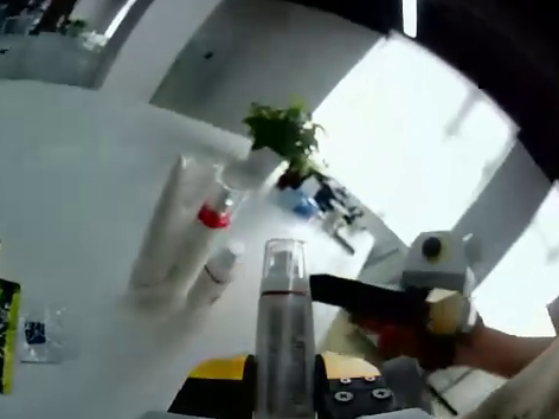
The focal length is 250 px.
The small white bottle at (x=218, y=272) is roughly 1.2 inches across.
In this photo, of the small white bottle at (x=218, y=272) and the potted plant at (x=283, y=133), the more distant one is the potted plant.
